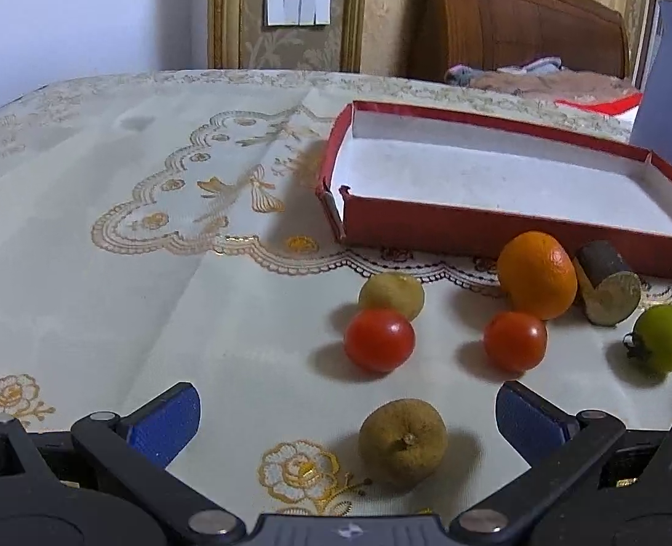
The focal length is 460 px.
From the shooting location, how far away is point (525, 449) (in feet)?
0.37

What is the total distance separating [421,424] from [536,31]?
5.841ft

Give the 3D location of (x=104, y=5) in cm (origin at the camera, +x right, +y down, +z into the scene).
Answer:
(-47.5, -54.4, 73.6)

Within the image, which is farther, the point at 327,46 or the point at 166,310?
the point at 327,46

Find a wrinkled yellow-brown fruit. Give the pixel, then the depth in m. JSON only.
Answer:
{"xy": [403, 445], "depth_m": 0.132}

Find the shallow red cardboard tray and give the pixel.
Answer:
[501, 230]

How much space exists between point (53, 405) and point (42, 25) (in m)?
0.88

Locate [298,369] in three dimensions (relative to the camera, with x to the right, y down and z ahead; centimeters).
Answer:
(-1.5, 3.9, 18.3)

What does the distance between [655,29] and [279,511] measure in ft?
13.16

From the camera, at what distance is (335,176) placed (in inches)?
12.15

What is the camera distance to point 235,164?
13.91 inches

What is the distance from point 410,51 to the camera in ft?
4.12

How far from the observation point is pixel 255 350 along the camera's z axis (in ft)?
0.62

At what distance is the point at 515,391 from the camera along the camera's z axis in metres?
0.12

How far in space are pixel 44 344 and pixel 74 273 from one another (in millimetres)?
57

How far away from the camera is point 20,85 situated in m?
0.70

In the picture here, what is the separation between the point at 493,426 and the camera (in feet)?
0.53

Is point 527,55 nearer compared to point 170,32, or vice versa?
point 170,32

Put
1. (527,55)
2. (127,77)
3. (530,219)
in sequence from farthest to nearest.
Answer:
(527,55) → (127,77) → (530,219)
